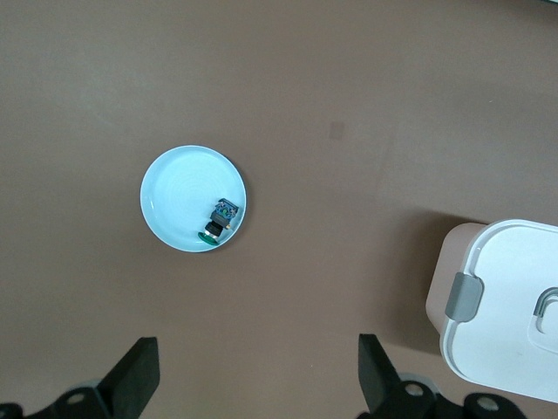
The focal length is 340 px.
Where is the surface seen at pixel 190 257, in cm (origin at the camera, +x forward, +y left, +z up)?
(61.4, 16.6, -8.1)

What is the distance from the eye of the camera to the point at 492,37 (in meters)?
0.55

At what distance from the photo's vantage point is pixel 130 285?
623 millimetres

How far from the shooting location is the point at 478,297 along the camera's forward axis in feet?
1.47

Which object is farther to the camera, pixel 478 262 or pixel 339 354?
pixel 339 354

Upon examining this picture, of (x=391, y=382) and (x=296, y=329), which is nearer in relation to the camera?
(x=391, y=382)

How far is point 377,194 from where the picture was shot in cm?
59.0

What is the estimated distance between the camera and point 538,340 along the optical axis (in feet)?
1.49

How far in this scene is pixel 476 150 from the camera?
57.5cm

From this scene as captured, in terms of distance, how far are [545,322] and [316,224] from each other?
1.157 ft

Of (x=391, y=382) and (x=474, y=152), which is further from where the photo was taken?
(x=474, y=152)

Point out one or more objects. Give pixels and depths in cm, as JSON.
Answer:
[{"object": "white box", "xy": [506, 305], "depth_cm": 44.8}]

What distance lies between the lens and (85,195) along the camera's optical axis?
605mm

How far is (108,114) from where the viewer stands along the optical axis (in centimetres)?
58.7

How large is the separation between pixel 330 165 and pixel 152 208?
12.64 inches

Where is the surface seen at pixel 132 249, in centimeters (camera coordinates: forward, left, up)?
(61.5, 27.2, -6.6)

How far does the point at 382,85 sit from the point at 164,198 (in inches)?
16.65

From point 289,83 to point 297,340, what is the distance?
1.510 ft
